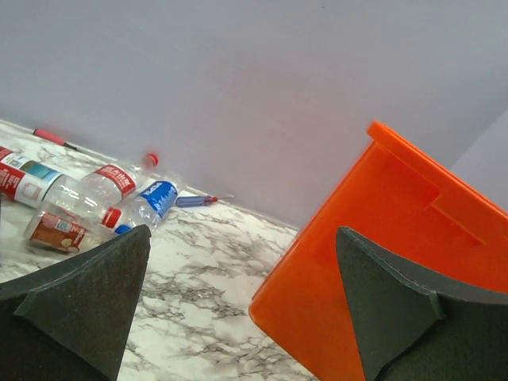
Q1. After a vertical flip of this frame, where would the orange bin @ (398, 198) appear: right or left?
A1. Right

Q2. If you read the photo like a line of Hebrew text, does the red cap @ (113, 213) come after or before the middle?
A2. After

